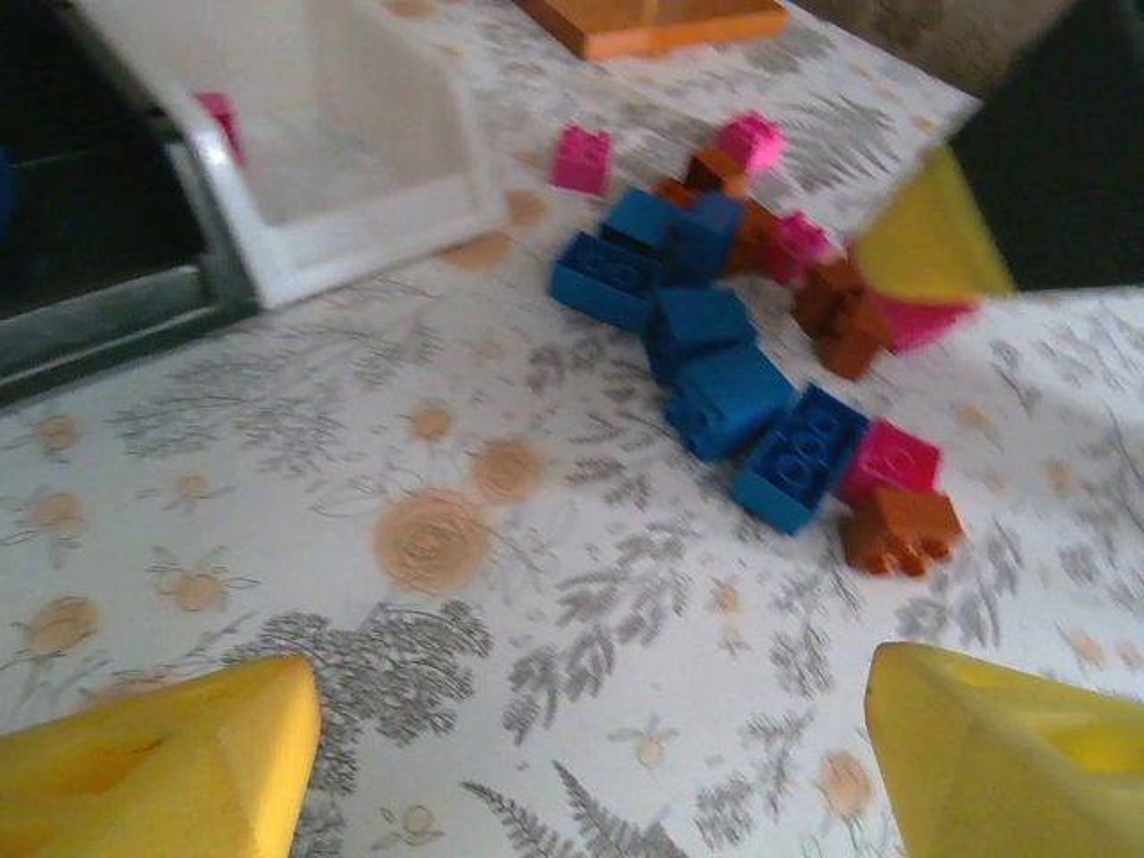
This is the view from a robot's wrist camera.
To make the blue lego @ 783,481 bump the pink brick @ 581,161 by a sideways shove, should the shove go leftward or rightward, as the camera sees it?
Leftward.
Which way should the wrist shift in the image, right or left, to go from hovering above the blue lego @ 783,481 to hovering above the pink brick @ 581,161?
Left.
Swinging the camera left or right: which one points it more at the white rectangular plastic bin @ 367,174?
Left.
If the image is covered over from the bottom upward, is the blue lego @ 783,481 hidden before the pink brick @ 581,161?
Yes.
